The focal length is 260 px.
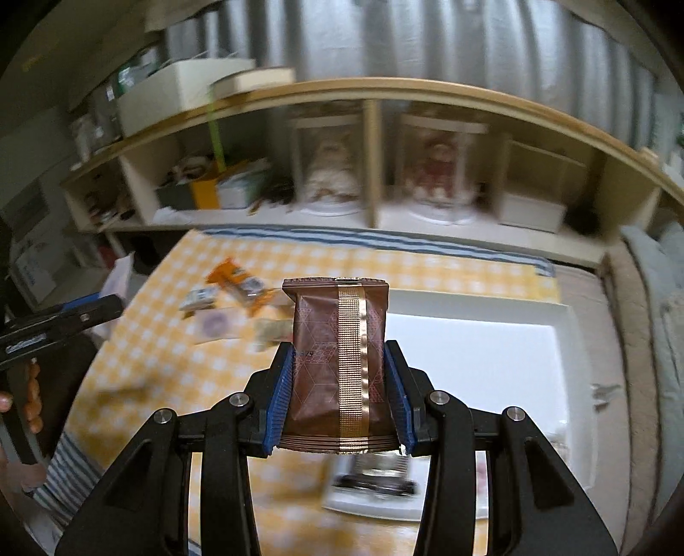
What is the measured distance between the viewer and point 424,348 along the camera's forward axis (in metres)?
0.319

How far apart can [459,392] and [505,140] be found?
495 millimetres

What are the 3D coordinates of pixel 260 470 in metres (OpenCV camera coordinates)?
(-0.084, 0.212, 0.229)

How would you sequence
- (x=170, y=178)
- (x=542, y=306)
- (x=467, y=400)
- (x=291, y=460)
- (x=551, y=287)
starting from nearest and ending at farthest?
(x=291, y=460) < (x=467, y=400) < (x=542, y=306) < (x=551, y=287) < (x=170, y=178)

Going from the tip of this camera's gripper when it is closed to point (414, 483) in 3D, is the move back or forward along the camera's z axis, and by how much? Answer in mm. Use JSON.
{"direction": "forward", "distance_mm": 74}

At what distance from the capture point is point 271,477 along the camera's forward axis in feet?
0.733

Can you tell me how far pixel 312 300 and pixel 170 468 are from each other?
0.085m

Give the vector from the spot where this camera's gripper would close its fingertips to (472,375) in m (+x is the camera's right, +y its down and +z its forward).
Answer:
(0.169, 0.083, 0.155)

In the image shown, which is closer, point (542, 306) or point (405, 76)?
point (542, 306)

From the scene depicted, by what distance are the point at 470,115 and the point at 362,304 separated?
18.84 inches

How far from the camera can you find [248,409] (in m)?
0.070

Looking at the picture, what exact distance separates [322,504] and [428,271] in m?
0.357

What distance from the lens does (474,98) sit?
288 millimetres

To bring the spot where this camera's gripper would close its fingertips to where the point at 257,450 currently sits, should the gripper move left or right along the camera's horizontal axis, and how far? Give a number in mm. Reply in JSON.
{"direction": "left", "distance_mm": 23}

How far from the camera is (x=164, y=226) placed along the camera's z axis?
2.076 ft

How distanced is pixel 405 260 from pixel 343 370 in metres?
0.346

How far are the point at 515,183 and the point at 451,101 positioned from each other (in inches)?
11.44

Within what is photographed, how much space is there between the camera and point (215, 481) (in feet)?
0.137

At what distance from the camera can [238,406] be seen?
2.76 inches

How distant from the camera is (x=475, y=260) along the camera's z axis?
398 mm

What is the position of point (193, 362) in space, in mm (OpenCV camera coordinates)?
(-203, 118, 323)

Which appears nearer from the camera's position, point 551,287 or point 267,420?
point 267,420

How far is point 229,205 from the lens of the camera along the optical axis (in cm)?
62.0

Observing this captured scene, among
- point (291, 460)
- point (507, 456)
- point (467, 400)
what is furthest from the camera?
point (467, 400)

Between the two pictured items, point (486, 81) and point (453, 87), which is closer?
point (453, 87)

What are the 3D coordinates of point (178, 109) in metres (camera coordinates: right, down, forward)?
(-0.322, -0.347, 0.382)

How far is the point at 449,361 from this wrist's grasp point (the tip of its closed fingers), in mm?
234
